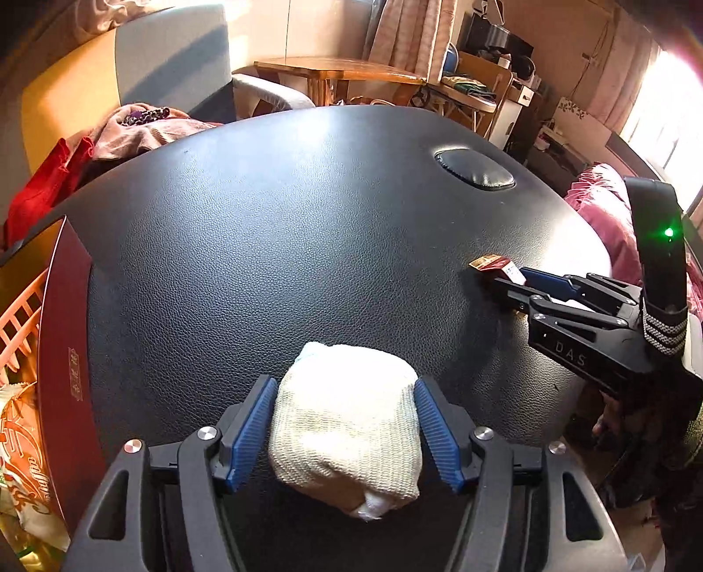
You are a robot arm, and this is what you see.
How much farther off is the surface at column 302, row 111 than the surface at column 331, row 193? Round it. 0.13 m
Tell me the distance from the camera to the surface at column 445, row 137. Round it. 0.39 m
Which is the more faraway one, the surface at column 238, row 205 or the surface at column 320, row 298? The surface at column 238, row 205
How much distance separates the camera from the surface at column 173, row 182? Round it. 0.23 m
